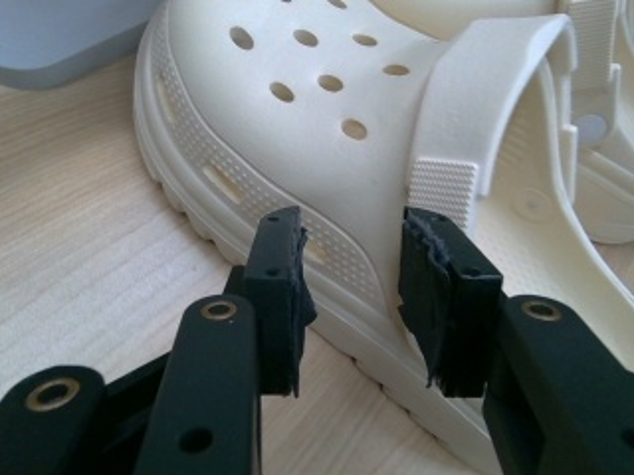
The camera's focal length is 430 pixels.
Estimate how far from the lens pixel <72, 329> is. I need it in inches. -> 5.8
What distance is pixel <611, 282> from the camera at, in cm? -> 16.9
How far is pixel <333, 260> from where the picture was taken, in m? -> 0.131
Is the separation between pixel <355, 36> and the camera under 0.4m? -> yes
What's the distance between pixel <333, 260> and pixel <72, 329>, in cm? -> 9.6
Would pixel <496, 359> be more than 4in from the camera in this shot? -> no
